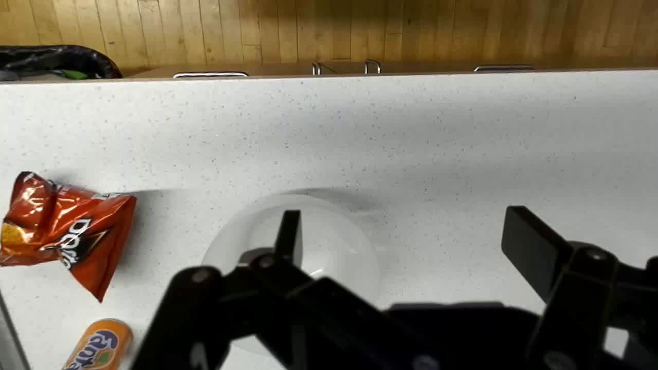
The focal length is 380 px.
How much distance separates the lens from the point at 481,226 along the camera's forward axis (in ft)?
1.735

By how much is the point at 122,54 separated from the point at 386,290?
1.160m

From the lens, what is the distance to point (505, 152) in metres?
0.493

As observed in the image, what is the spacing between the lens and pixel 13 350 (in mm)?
480

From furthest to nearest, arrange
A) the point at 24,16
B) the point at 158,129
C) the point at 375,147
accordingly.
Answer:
1. the point at 24,16
2. the point at 375,147
3. the point at 158,129

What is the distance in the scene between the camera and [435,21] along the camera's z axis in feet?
4.291

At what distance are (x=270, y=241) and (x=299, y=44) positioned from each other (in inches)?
38.79

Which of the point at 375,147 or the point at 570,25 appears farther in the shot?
the point at 570,25

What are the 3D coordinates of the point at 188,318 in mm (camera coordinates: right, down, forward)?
(-34, 32, 91)

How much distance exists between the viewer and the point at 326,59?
129.6cm

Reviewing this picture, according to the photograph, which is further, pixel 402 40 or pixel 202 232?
pixel 402 40

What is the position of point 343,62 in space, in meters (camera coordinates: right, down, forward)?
(0.040, -0.420, 1.281)

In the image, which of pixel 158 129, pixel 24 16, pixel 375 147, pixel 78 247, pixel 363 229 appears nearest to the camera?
pixel 78 247

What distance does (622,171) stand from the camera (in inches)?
20.86

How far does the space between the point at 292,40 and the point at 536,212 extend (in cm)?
98.7

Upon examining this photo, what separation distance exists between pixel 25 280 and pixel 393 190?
463 mm

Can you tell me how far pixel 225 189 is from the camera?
0.452 meters

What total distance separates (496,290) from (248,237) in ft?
1.280

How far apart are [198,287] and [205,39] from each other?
128.4 centimetres

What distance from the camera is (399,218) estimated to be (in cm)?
50.4

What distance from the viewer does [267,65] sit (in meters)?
1.278

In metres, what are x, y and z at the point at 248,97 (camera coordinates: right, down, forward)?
(-0.092, -0.099, 0.418)

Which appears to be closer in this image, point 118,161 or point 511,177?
point 118,161
